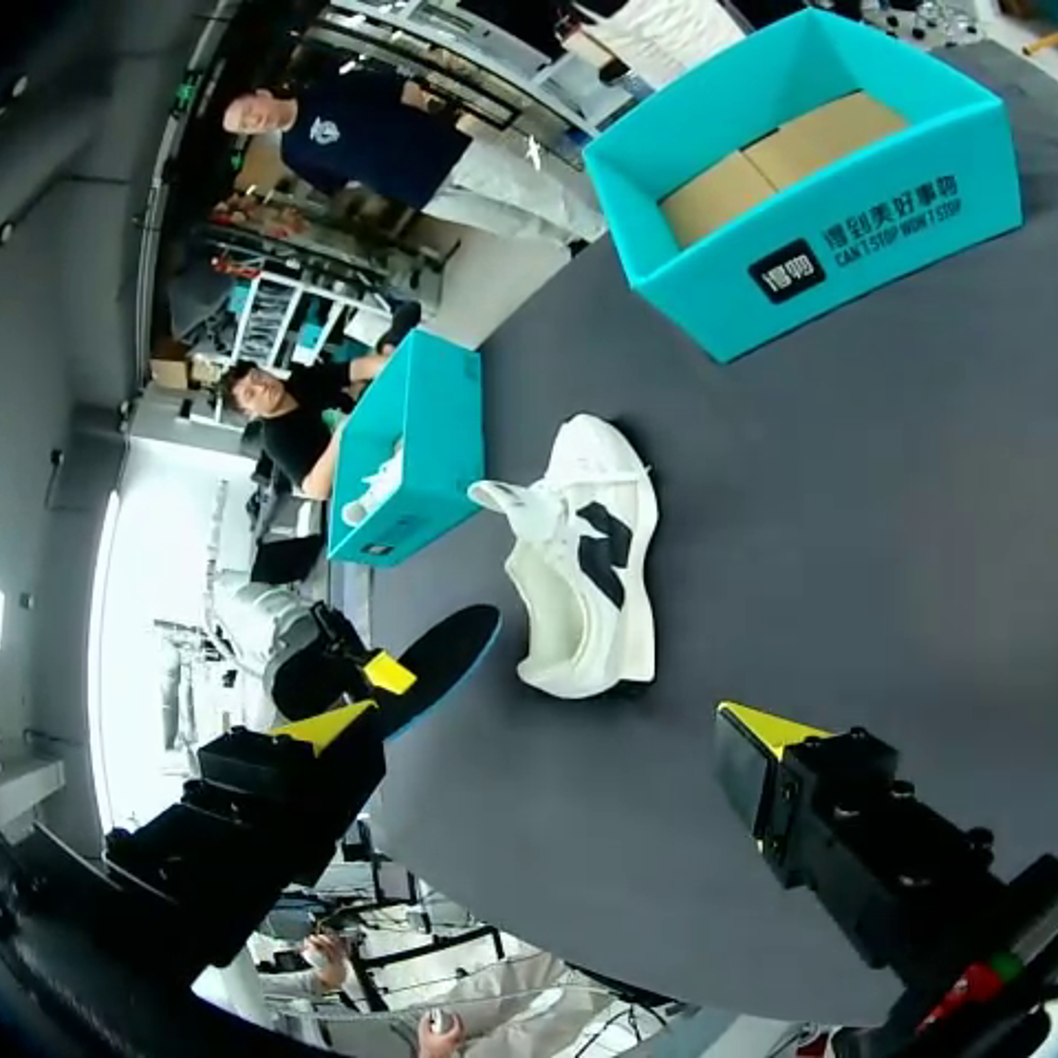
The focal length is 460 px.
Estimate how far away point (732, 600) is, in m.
0.371
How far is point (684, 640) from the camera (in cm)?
40.3
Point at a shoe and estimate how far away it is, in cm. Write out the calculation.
Pixel: (587, 519)
Edge pixels: (510, 576), (648, 539)
Apparent size = sqrt((648 - 510)**2 + (576 - 539)**2) = 143 px
Real size ~ 13.6 cm
Distance = focal length * real size / apparent size = 460 * 13.6 / 143 = 43.7 cm
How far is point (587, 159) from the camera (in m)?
0.400
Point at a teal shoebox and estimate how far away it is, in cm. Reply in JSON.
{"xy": [847, 203], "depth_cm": 21.1}
